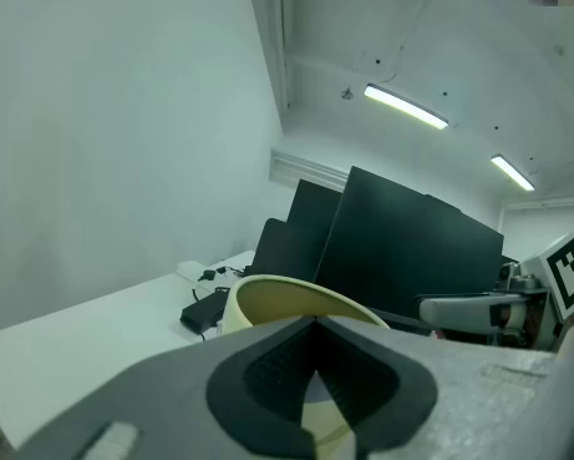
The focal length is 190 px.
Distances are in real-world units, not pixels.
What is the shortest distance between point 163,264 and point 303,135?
292.0 cm

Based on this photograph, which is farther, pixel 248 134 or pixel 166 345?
pixel 248 134

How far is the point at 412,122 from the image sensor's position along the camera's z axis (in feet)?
7.99

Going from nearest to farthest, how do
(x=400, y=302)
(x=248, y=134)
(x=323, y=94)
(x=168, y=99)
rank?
1. (x=400, y=302)
2. (x=168, y=99)
3. (x=248, y=134)
4. (x=323, y=94)

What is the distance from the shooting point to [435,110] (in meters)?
1.99

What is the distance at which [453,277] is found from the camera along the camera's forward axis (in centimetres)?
35.9

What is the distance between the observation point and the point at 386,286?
1.232 ft

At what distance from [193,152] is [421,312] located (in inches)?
59.18

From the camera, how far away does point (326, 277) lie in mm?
390

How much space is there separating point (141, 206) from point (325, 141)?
9.691ft

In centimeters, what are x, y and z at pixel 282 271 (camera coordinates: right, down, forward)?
(-1.6, 12.0, 54.5)

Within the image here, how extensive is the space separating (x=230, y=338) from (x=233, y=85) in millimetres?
1811

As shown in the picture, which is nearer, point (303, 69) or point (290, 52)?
point (290, 52)

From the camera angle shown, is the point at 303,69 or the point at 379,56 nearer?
the point at 379,56

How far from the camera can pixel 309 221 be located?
71.9 cm

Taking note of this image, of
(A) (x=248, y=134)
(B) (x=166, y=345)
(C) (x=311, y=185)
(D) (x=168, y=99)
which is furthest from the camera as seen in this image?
(A) (x=248, y=134)

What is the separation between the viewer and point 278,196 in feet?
10.43

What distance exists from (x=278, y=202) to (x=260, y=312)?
9.815 feet

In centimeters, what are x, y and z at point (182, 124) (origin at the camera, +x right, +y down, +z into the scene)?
(-67.5, -65.4, 102.7)

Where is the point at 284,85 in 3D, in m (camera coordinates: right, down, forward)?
(-0.097, -2.360, 2.612)

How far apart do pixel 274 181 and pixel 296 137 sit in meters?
0.89

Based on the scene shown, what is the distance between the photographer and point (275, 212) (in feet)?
10.39

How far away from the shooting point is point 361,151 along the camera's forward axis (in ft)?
9.76
